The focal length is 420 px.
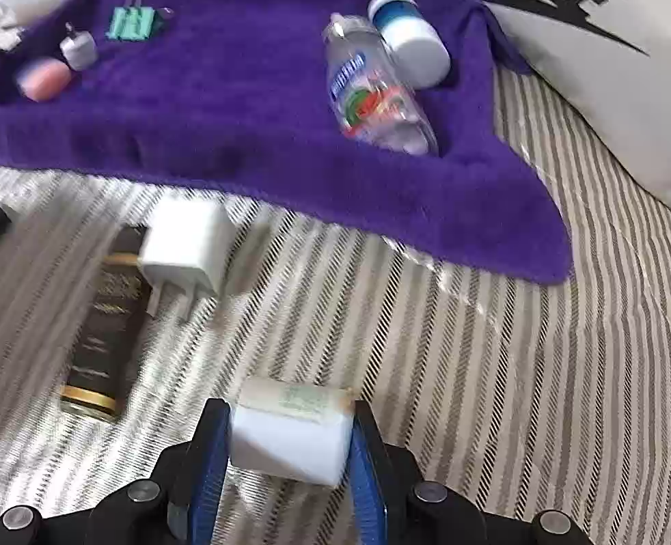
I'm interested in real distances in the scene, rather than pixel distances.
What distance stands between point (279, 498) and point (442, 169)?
0.400ft

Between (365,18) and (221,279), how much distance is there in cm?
23.2

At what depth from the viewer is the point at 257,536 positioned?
0.356 ft

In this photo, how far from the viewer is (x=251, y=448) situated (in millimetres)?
99

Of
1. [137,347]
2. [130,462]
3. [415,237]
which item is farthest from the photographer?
[415,237]

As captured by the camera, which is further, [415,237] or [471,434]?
[415,237]

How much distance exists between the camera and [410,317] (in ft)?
0.503

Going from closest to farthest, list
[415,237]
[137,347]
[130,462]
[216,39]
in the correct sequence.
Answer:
[130,462] → [137,347] → [415,237] → [216,39]

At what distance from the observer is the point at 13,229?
6.55 inches

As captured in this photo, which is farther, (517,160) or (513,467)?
(517,160)

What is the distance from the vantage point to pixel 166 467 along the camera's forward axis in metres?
0.076

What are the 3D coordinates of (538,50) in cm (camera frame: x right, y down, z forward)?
(13.5, -14.5, 22.3)

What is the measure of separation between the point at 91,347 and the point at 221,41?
22.1cm

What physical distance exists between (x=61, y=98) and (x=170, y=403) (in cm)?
22.3

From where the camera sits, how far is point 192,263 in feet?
0.436

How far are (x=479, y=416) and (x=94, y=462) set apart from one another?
0.134m

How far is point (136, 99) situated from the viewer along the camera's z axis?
0.212 meters

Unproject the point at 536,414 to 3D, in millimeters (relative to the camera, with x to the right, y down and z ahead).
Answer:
(75, 50, 135)

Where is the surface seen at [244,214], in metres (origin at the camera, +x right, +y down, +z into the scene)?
(-0.038, -0.025, 0.173)

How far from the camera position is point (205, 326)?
0.146 meters

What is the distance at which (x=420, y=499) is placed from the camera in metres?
0.070

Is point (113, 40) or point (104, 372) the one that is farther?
point (113, 40)

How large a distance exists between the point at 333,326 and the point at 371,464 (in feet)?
0.232
